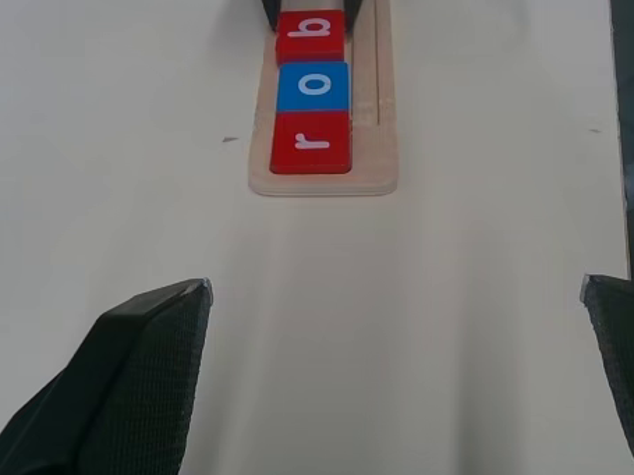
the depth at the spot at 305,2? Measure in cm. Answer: 28.4
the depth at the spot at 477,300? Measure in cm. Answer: 19.1
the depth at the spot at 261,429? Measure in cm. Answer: 17.4
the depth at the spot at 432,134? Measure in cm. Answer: 23.3
